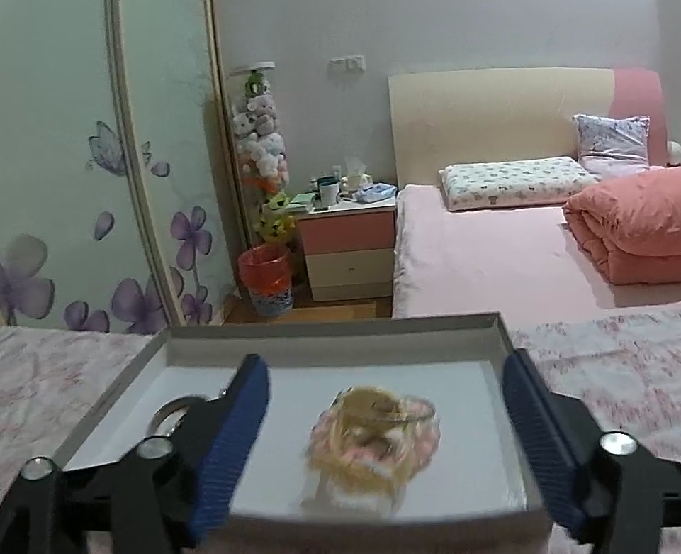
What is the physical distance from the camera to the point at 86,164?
1225mm

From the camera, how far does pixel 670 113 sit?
5.793 ft

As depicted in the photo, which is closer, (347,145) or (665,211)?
(665,211)

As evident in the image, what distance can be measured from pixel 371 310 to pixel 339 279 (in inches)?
8.56

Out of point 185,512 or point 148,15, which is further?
point 148,15

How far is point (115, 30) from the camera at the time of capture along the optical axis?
1.25 meters

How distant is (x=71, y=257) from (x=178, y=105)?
0.92 m

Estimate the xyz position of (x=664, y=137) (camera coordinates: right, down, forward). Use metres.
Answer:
(1.681, -0.710, 1.743)

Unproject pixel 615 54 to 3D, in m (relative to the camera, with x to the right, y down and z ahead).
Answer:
(1.405, -1.147, 1.722)

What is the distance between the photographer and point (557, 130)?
1876 mm

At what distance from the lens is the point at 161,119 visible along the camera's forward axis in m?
1.61

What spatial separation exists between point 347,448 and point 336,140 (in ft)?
6.78

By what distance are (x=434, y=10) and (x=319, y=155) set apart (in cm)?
94.9

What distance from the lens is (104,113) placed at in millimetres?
1290

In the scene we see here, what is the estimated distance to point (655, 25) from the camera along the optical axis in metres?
1.60

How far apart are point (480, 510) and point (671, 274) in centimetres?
106.6

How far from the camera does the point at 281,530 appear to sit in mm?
208

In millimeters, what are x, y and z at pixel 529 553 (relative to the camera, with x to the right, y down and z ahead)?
(96, 151, 184)

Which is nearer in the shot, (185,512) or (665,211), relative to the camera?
(185,512)

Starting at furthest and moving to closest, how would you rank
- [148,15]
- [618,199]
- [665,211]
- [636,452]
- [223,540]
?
1. [148,15]
2. [618,199]
3. [665,211]
4. [223,540]
5. [636,452]

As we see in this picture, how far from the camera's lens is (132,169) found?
145.4cm

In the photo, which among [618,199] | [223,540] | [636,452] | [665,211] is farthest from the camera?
[618,199]

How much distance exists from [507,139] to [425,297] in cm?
122.9
